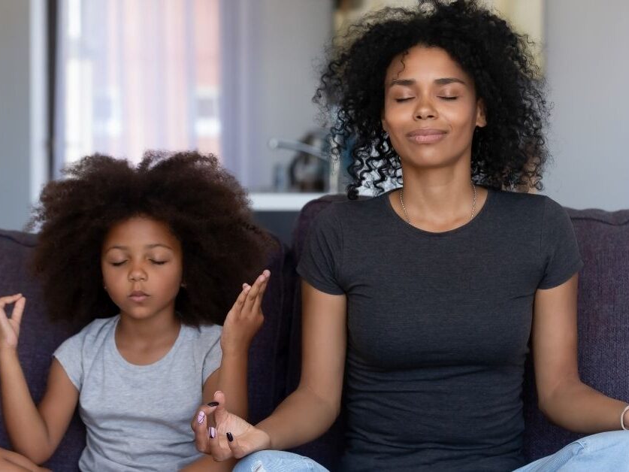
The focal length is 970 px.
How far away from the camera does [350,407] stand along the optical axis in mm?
1726

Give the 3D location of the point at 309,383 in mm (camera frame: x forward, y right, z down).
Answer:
(1700, -8, 259)

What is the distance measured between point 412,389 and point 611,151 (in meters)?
2.76

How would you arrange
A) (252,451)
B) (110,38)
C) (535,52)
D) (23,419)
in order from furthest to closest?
(110,38), (535,52), (23,419), (252,451)

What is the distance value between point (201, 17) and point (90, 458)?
461 centimetres

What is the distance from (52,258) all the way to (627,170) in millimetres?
2906

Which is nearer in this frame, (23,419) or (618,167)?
(23,419)

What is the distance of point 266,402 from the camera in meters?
1.91

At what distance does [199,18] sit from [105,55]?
663 mm

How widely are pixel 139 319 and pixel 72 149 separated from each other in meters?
3.97

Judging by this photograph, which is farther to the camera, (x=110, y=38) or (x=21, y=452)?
(x=110, y=38)

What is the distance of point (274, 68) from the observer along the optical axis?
6.34 m

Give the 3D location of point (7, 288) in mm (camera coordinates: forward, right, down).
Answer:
(1970, -622, 107)

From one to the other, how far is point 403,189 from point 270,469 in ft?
1.97

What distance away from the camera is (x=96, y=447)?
182 centimetres

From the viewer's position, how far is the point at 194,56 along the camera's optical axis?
6033mm

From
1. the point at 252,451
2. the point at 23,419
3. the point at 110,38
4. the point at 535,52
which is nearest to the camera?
the point at 252,451

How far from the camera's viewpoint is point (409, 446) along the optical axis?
1.65 meters

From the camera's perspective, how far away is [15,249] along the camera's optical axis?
79.5 inches

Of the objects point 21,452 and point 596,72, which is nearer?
point 21,452

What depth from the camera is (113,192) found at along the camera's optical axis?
1853 millimetres

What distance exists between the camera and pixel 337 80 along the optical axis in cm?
190

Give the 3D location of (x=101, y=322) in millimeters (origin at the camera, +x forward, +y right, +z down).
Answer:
(1924, -421, 170)
